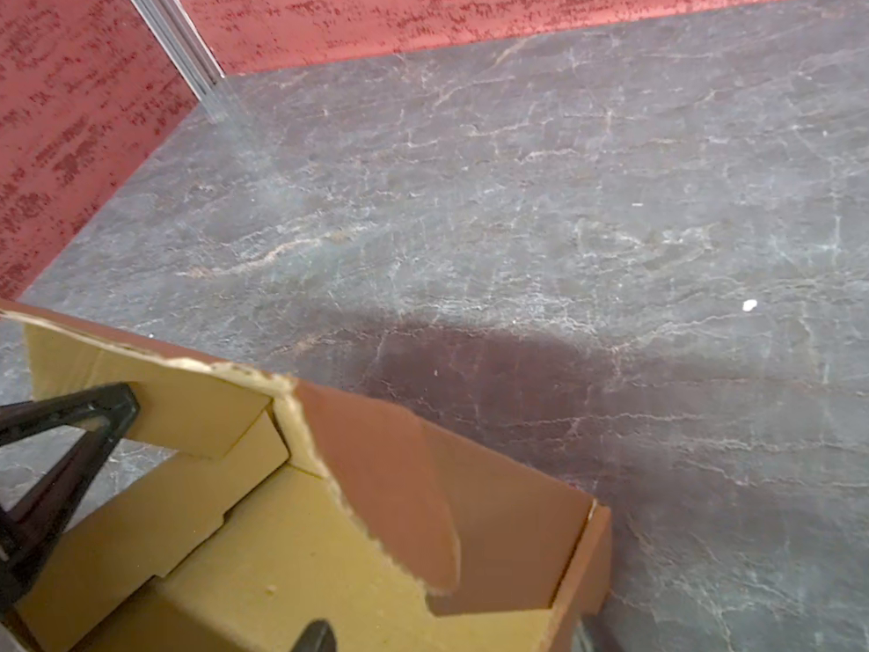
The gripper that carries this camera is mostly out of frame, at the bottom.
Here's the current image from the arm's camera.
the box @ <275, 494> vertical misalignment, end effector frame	down 14.5 centimetres
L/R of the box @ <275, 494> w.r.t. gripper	left
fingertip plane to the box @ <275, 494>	19.0 centimetres
